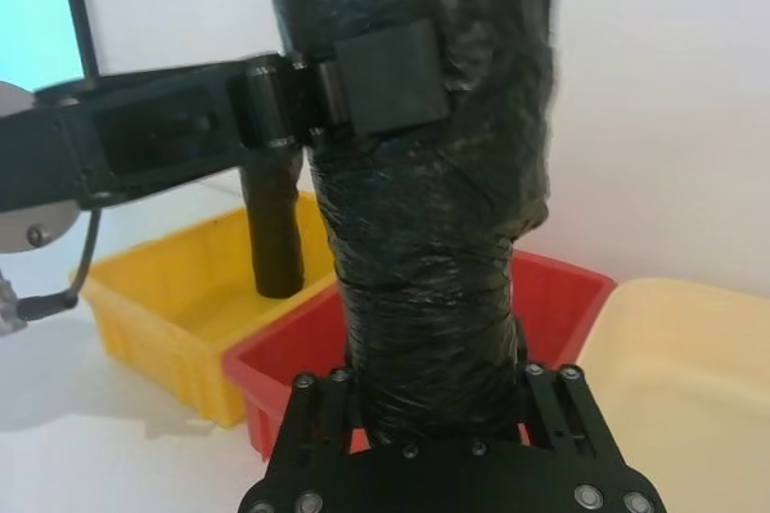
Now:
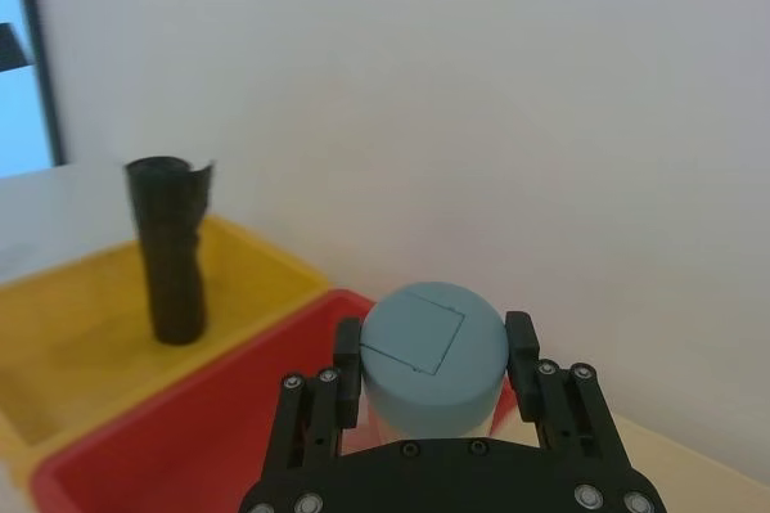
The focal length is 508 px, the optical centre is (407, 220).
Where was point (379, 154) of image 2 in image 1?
hidden
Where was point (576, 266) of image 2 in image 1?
[598, 169]
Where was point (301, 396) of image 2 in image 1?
on the gripper
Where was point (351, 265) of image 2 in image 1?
hidden
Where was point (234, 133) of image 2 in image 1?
hidden
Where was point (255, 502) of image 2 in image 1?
on the gripper
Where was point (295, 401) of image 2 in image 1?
on the gripper
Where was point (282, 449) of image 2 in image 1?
on the gripper
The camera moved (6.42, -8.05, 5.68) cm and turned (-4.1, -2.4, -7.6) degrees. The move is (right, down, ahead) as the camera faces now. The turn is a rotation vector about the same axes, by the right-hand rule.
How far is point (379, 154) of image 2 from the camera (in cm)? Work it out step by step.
Same point in image 1: hidden, so can't triangulate
Estimated depth ≈ 43.7 cm
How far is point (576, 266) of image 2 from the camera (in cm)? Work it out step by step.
Same point in image 1: (598, 169)
Lens distortion: small
Corrected for the turn = (598, 169) rotated by (4.1, 2.4, 7.6) degrees = (632, 159)
Disparity in y = 159 − 266 = -107 px
Pixels from centre = 159 − 220 = -61 px
Depth = (focal length × move down − pixels from centre × move ahead) ÷ disparity = (508 × (-8.05) − (-61) × 5.68) ÷ (-107) = (-4089.4 − (-346.48)) ÷ (-107) = -3742.92 ÷ (-107) = 35.0 cm
